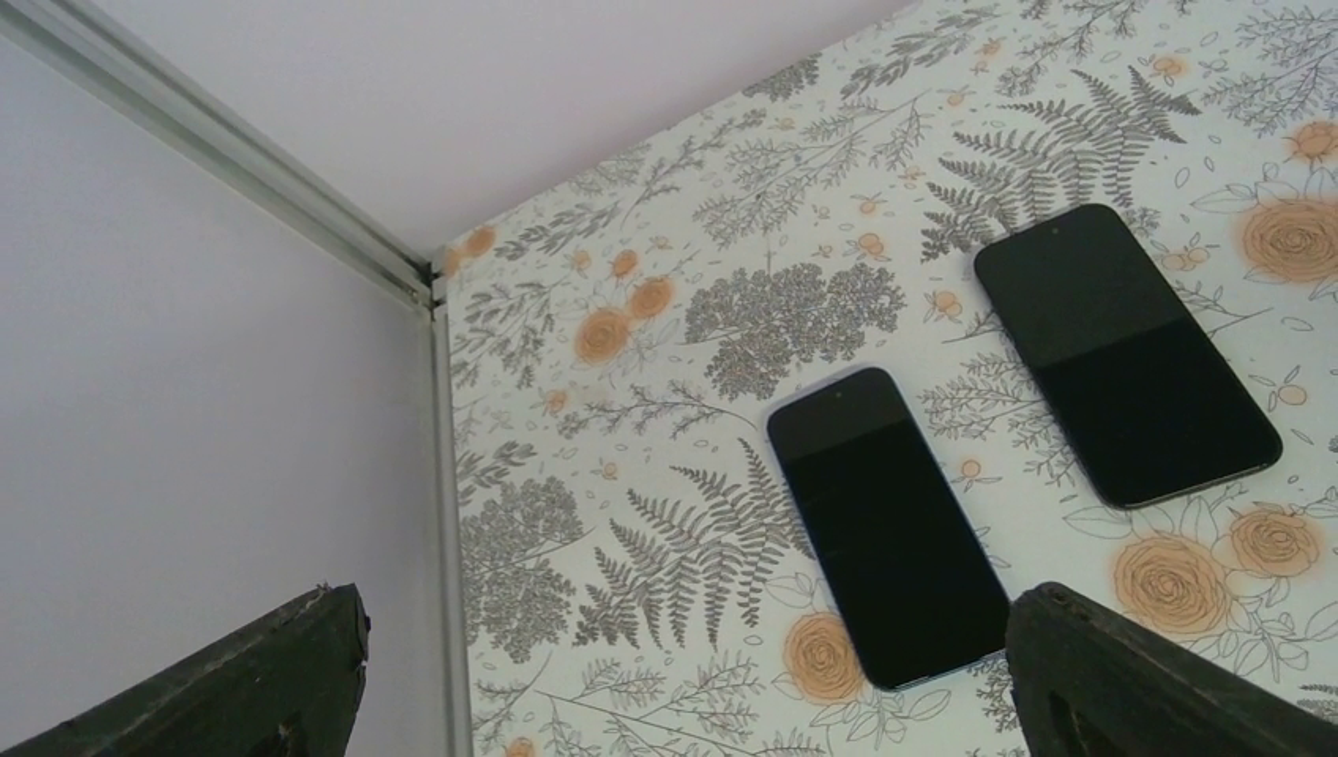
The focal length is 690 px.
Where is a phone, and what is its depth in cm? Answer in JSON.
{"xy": [917, 592], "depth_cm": 30.8}
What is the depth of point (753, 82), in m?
0.50
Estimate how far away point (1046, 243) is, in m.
0.35
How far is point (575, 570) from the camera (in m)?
0.39
